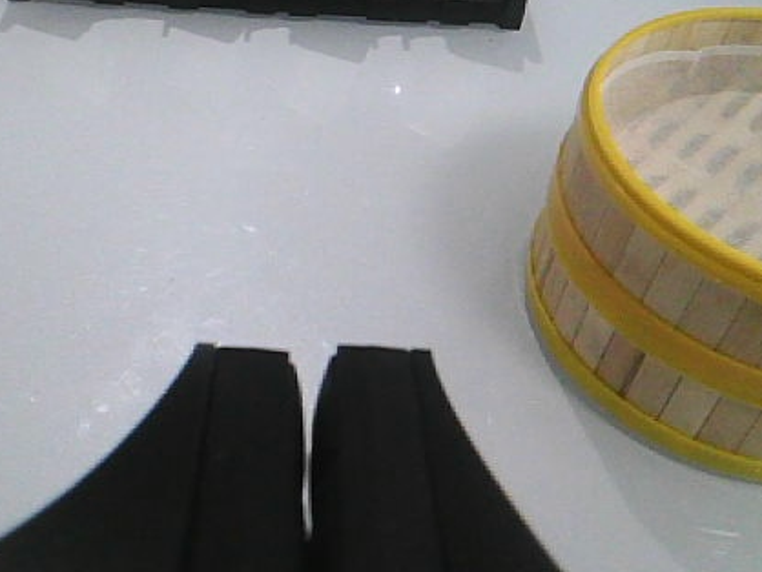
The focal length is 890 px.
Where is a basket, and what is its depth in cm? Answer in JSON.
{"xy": [711, 268], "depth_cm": 36.5}
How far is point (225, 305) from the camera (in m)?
0.49
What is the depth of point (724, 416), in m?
0.41
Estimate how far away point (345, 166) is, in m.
0.58
